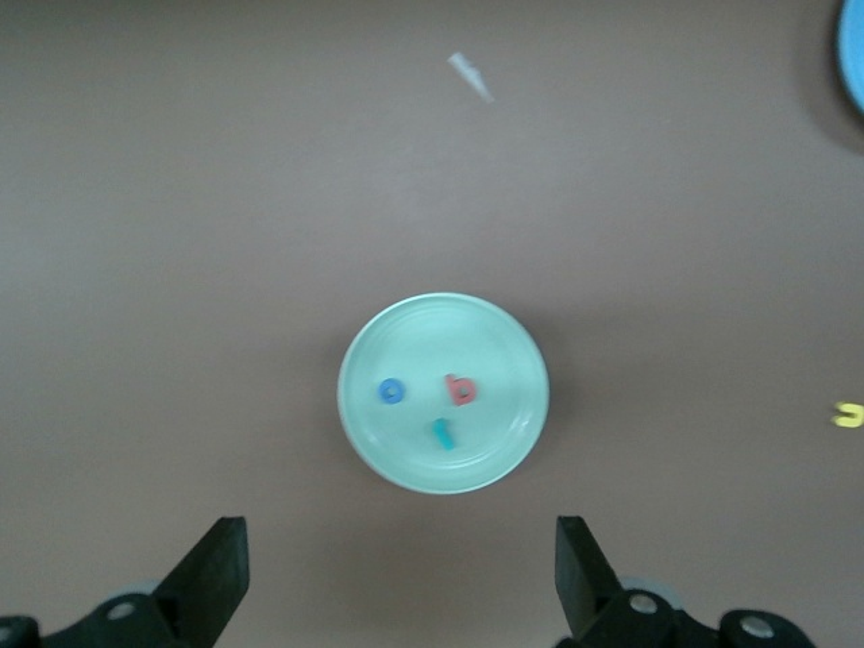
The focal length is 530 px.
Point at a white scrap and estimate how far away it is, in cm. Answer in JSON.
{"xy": [469, 73], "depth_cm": 47.1}
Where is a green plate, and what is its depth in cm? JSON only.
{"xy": [442, 377], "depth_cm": 51.4}
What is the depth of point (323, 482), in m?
0.54
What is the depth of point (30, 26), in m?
0.47
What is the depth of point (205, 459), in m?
0.54
